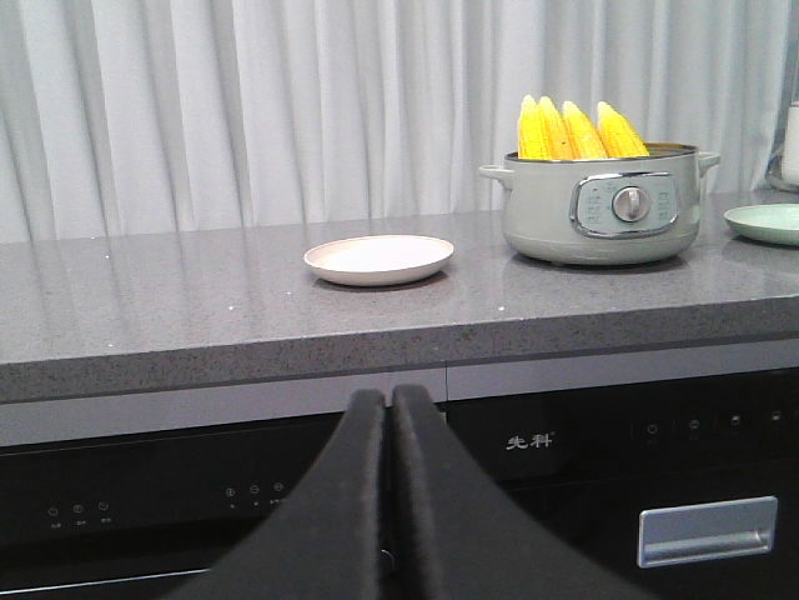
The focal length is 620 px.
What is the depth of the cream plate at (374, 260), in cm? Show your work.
True size ~ 18.7 cm
Opposite edges: (305, 260), (448, 260)
Apparent size = 448 - 305 = 143 px
Depth = focal length * true size / apparent size = 620 * 18.7 / 143 = 81.1 cm
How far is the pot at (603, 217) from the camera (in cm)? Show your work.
True size ~ 12.2 cm
Opposite edges: (599, 159), (607, 264)
Apparent size = sqrt((607 - 599)**2 + (264 - 159)**2) = 105 px
Depth = focal length * true size / apparent size = 620 * 12.2 / 105 = 72.0 cm
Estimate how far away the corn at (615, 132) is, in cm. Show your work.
True size ~ 4.1 cm
Opposite edges: (603, 141), (629, 124)
Apparent size = sqrt((629 - 603)**2 + (141 - 124)**2) = 31 px
Depth = focal length * true size / apparent size = 620 * 4.1 / 31 = 82.0 cm
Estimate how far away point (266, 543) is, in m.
0.07
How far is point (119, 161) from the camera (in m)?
1.16
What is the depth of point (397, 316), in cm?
64.1
